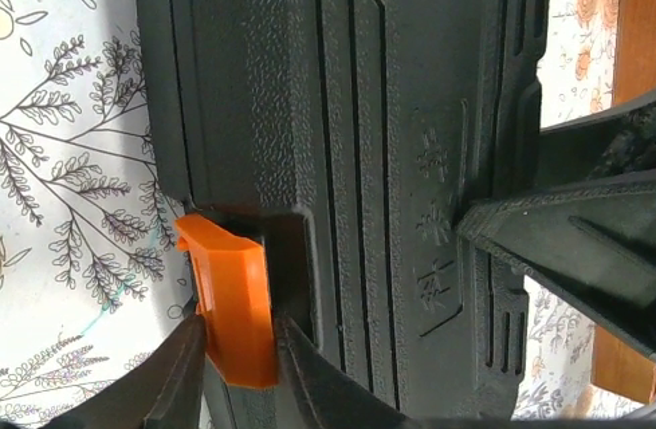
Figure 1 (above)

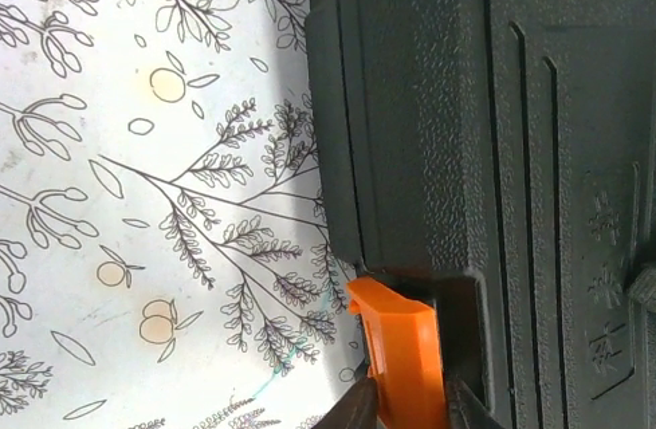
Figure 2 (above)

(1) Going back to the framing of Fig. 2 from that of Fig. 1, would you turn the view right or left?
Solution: Left.
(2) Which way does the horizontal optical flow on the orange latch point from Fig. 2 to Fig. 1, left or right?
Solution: Left.
